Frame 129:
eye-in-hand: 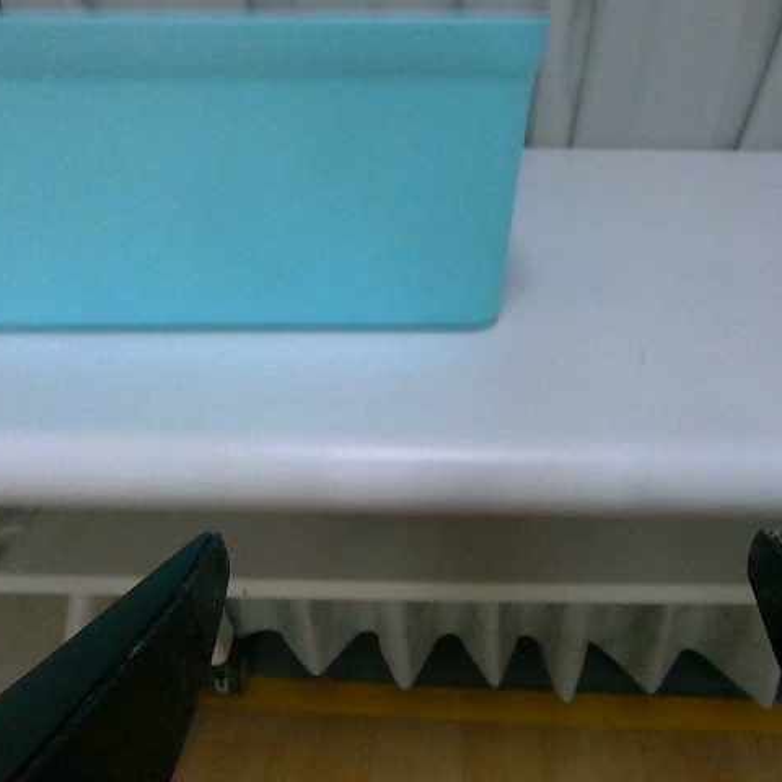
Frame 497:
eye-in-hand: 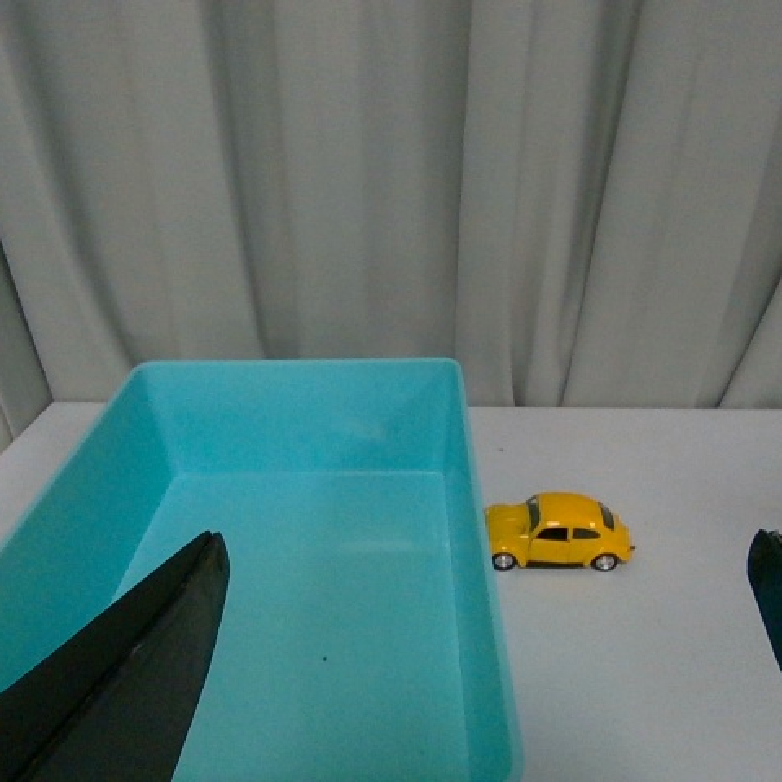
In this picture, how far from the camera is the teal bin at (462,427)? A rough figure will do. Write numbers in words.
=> forty-two centimetres
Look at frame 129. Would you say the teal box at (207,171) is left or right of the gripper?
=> left
